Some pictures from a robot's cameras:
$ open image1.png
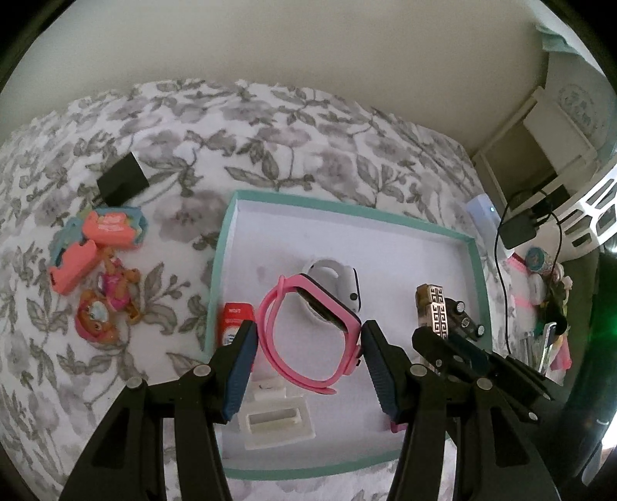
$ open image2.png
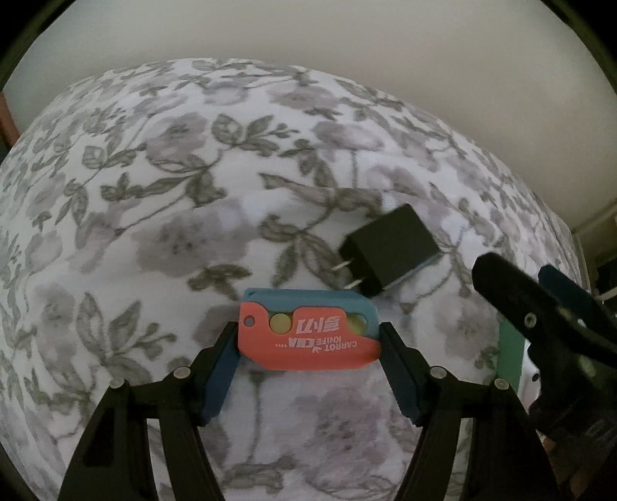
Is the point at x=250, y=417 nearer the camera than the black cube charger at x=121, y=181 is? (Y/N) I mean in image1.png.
Y

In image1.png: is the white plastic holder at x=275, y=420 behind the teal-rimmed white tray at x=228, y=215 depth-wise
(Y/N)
N

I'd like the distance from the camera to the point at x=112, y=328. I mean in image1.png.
5.5 inches

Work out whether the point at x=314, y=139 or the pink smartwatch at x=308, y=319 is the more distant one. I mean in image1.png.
the point at x=314, y=139

